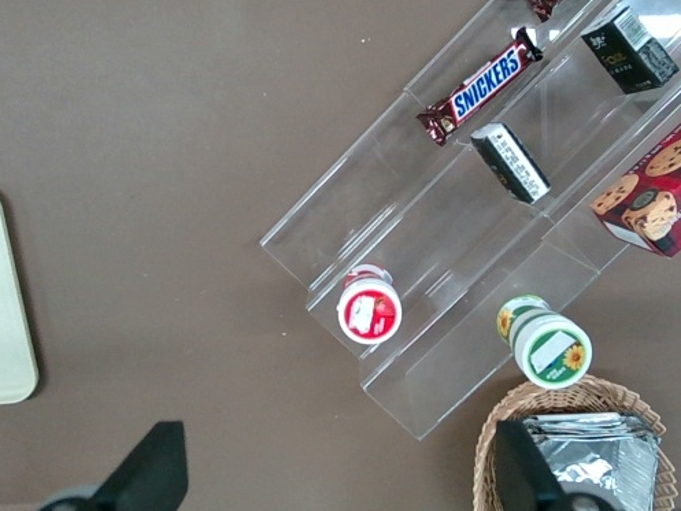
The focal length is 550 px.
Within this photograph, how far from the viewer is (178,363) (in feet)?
2.118

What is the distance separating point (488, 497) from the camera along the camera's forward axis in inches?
24.50

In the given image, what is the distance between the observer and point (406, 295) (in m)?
0.611

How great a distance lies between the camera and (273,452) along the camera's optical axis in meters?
0.661

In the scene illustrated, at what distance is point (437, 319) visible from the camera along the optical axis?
0.599m

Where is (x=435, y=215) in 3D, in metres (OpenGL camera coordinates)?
(0.105, 0.044, -0.598)

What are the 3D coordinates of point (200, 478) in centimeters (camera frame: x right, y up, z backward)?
(-16.4, -26.5, -67.0)

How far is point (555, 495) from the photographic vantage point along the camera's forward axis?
105 millimetres

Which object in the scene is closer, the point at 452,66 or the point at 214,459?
the point at 452,66

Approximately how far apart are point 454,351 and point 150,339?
1.126 ft

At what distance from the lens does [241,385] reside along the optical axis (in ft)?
2.124

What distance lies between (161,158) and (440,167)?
302 millimetres

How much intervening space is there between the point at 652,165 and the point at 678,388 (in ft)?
1.254

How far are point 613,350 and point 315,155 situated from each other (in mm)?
408

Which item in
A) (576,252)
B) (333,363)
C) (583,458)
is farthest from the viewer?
(333,363)

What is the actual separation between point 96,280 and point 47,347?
99 mm

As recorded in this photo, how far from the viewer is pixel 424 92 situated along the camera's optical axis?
22.42 inches

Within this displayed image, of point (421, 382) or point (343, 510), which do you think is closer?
point (421, 382)

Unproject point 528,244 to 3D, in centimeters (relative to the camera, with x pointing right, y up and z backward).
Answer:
(18.6, 1.1, -52.7)

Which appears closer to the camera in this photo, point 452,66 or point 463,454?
point 452,66

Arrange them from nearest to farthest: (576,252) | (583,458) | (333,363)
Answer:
(576,252)
(583,458)
(333,363)

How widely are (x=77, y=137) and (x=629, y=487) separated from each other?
689 mm

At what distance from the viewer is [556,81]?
1.825 ft
